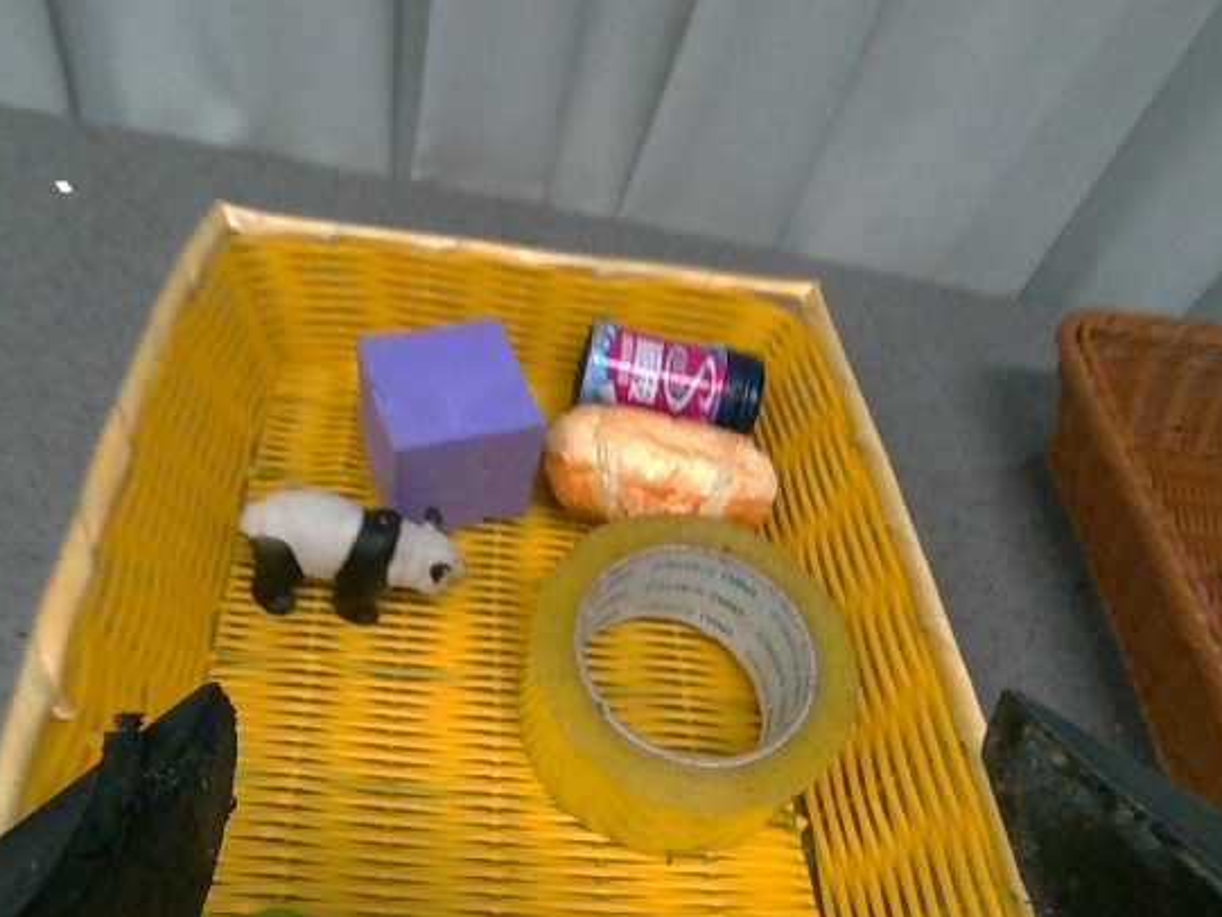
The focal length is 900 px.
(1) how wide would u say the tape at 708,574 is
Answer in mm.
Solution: 105 millimeters
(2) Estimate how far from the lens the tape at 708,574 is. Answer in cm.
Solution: 33.2 centimeters
